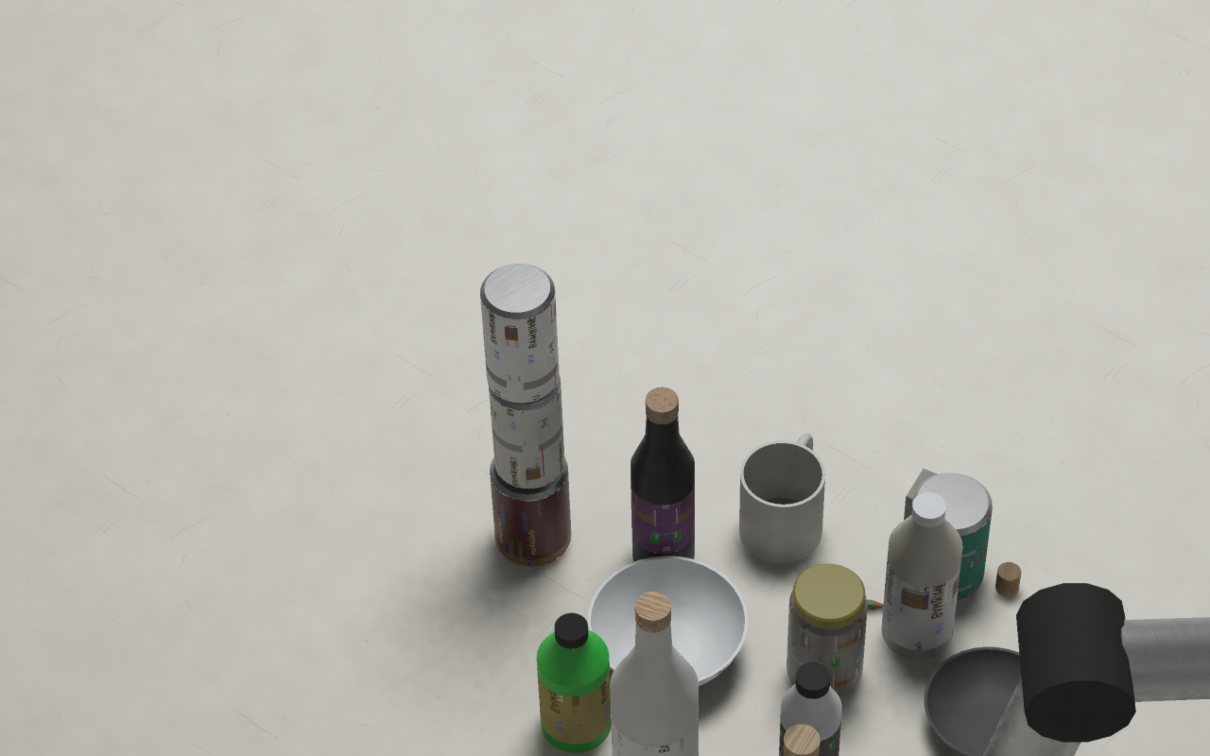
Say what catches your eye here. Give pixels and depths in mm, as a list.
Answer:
- can [528,439]: 2731 mm

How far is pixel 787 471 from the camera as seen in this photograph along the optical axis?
2.88m

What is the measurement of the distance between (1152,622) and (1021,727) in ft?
0.42

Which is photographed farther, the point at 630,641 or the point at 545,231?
the point at 545,231

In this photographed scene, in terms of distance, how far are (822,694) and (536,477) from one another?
0.36 m

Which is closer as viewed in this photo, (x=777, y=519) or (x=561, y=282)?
(x=777, y=519)

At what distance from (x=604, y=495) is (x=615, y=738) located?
39.5 cm

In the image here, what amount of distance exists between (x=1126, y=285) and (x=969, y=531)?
46.1cm

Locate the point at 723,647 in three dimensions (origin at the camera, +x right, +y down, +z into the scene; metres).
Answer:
(0.111, 0.252, 2.783)

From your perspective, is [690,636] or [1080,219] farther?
[1080,219]

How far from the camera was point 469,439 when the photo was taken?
9.754 feet

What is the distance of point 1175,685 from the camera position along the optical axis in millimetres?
2247

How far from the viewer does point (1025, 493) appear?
291.4 centimetres

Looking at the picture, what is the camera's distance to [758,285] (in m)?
3.10

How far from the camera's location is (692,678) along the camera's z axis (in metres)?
2.54

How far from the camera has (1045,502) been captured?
2.91m

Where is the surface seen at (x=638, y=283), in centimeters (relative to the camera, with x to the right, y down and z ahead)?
(3.5, -9.9, 310.6)

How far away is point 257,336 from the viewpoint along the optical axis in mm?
3069
